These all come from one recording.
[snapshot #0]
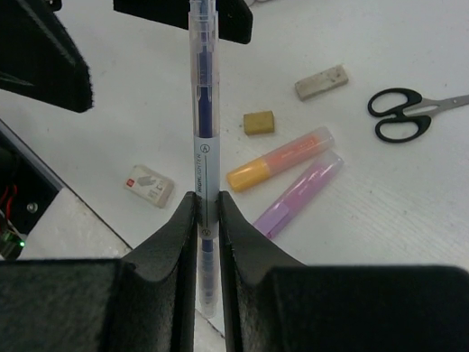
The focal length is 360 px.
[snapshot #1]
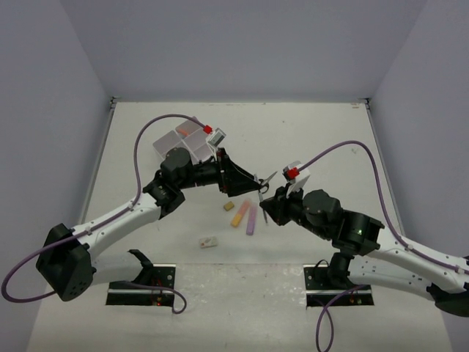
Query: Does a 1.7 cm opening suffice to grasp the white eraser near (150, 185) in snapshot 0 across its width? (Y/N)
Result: N
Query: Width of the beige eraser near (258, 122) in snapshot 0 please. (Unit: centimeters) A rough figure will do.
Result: 3
